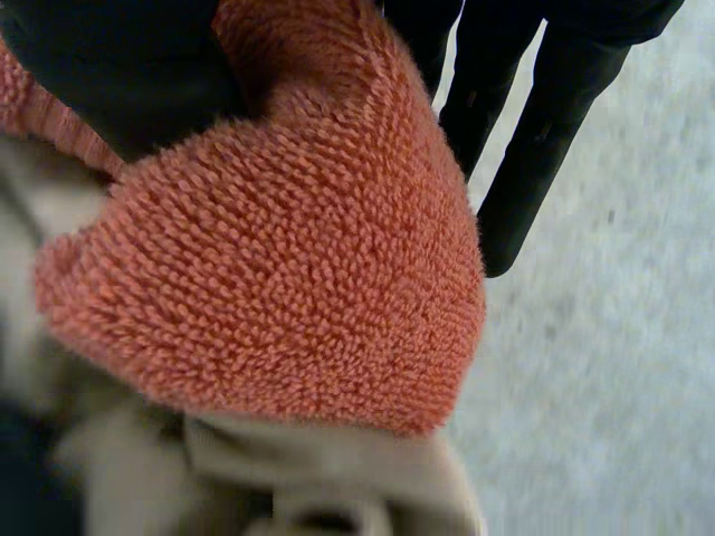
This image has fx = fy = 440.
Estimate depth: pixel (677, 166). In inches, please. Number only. 18.5
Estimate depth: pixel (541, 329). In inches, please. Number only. 18.4
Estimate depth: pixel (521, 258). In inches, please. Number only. 18.7
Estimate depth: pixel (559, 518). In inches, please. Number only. 17.7
